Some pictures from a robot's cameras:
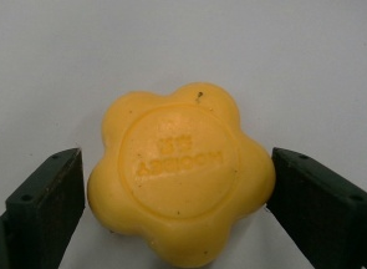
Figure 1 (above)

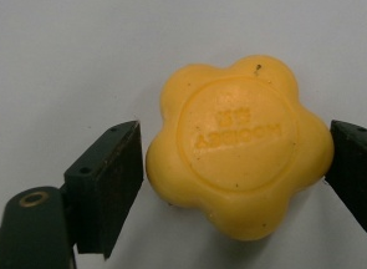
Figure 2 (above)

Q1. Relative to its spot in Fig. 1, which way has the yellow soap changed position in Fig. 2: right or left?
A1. right

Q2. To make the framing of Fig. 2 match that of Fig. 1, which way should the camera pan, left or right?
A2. right

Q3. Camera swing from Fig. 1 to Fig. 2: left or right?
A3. left

